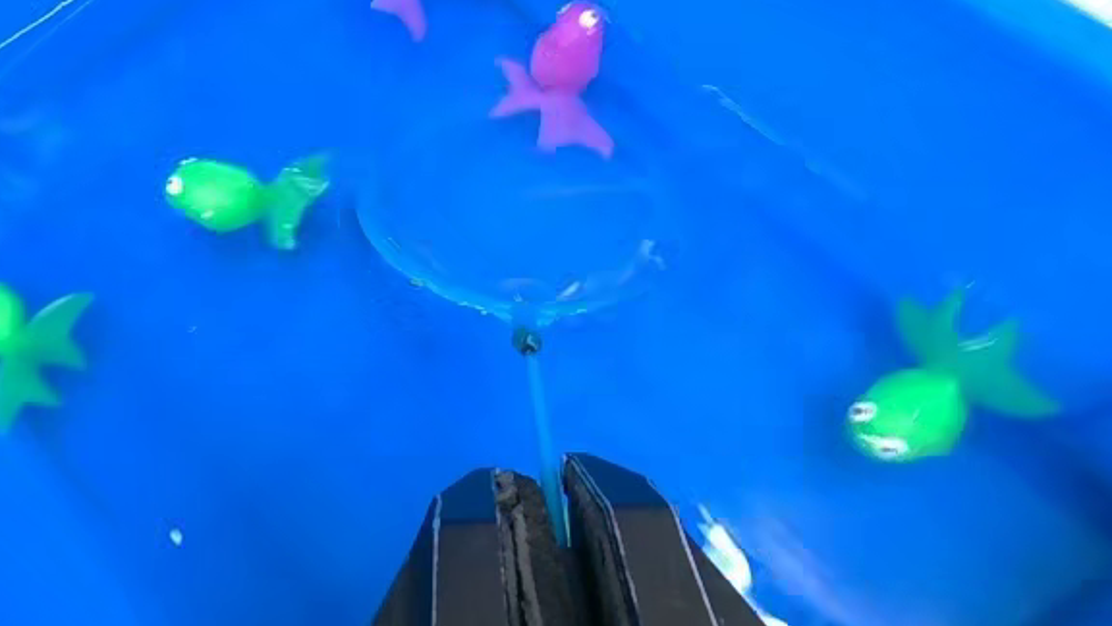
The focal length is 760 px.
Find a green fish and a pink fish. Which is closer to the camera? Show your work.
Green fish: at (912, 414), depth ≈ 14.2 cm
Pink fish: at (564, 62), depth ≈ 17.5 cm
Depths: 14.2 < 17.5
Answer: green fish
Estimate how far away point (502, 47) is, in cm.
18.9
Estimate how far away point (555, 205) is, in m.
0.173
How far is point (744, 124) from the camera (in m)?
0.174
